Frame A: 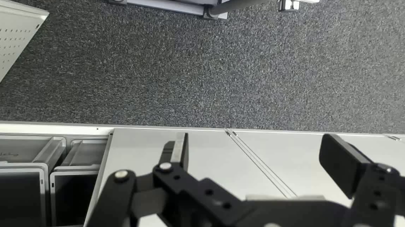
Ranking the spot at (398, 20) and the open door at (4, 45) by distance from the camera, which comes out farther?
spot at (398, 20)
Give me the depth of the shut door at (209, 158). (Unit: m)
1.10
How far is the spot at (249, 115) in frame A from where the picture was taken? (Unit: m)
1.58
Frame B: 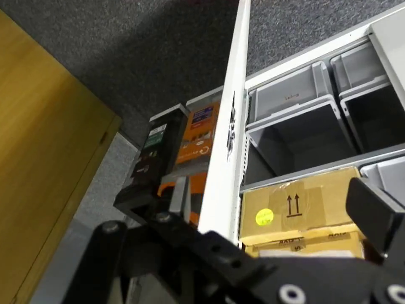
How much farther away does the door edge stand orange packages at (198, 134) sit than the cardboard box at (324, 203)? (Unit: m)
0.58
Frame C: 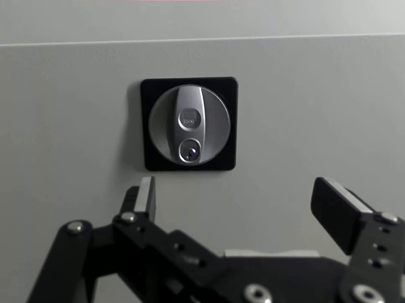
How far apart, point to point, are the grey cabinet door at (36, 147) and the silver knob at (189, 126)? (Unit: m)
0.16
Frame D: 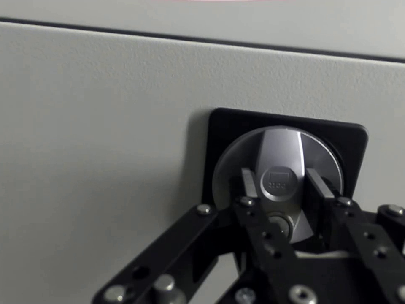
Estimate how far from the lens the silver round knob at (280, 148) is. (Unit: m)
0.16
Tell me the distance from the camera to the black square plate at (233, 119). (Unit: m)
0.17
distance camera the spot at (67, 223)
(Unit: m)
0.22
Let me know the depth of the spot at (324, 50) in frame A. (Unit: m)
1.57
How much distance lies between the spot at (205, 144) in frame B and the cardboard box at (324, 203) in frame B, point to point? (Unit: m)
0.64
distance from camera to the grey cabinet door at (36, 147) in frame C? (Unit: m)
0.29
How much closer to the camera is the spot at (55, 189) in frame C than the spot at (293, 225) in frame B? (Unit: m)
0.62
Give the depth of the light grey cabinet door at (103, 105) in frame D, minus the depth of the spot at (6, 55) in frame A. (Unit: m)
-0.79
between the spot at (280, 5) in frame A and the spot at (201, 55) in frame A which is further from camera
spot at (201, 55) in frame A
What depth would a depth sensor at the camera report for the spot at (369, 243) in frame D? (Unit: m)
0.09
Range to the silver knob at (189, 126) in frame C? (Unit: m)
0.27
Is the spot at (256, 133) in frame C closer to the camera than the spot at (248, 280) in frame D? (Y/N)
N
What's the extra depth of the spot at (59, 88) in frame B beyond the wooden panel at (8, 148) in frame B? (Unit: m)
0.35
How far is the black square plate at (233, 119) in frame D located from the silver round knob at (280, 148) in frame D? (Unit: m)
0.03
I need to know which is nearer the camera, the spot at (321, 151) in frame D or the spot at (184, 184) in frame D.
spot at (321, 151) in frame D
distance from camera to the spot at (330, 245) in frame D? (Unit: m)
0.12
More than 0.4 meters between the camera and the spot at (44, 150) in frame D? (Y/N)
N
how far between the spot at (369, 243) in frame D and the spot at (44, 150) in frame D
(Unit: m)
0.20
